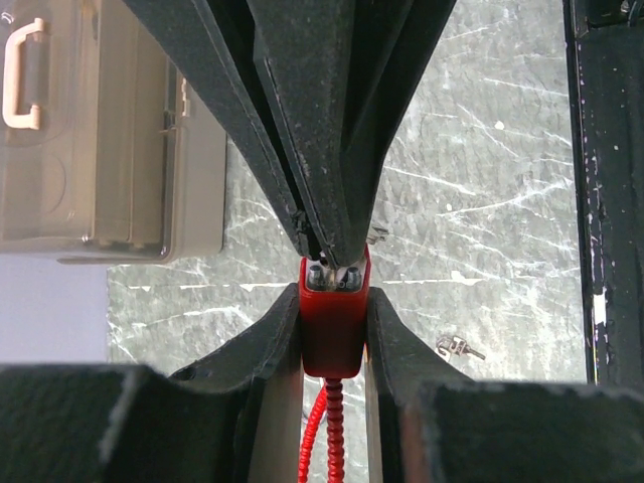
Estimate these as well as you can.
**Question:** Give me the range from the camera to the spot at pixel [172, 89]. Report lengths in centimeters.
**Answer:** 55.1

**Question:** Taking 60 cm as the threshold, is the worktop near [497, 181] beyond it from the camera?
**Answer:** Nope.

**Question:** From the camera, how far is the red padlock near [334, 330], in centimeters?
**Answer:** 10.1

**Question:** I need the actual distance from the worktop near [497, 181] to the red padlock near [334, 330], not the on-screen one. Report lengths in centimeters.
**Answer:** 42.7

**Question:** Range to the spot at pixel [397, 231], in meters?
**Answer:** 0.522

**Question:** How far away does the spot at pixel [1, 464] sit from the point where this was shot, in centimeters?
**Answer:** 3.2

